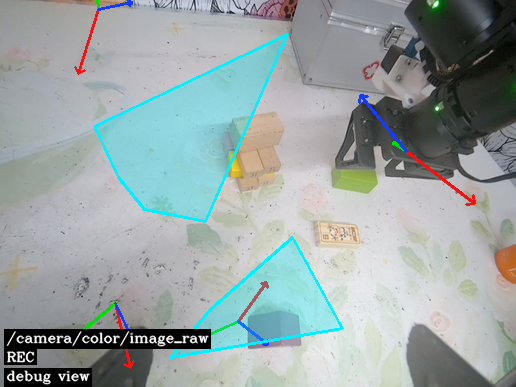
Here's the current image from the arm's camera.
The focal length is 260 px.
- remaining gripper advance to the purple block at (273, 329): 0.118 meters
